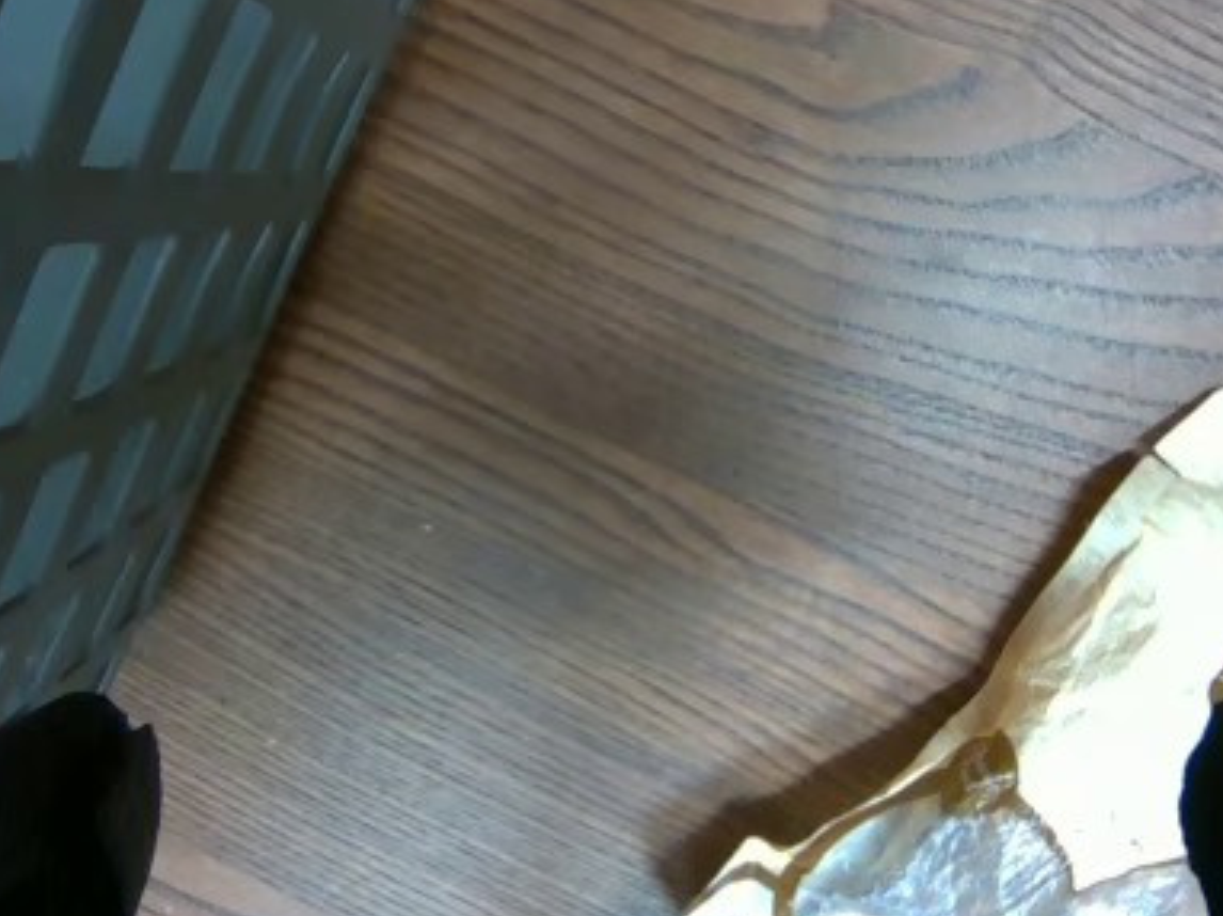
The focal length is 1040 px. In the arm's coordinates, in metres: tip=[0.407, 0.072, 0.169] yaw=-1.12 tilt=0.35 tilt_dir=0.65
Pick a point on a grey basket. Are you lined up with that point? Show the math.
Grey basket: at (1, 33)
Going straight down, the gripper lands at: (679, 442)
Error right in the picture ≈ -0.058 m
Error up in the picture ≈ 0.066 m
Picture right, in the arm's axes = (cos(yaw), sin(yaw)) = (cos(-1.12), sin(-1.12)) = (0.436, -0.900)
Picture up, in the arm's axes = (-sin(yaw), cos(yaw)) = (0.900, 0.436)
Move = error right * picture right + error up * picture up = -0.058 * (0.436, -0.900) + 0.066 * (0.900, 0.436) = (0.034, 0.081) m
Goal = tip + move = (0.407, 0.072) + (0.034, 0.081) = (0.441, 0.153) m
Distance to move = sqrt(0.034^2 + 0.081^2) = 0.088 m
Lined up (within 0.02 m)? 0.088 >= 0.02, so no
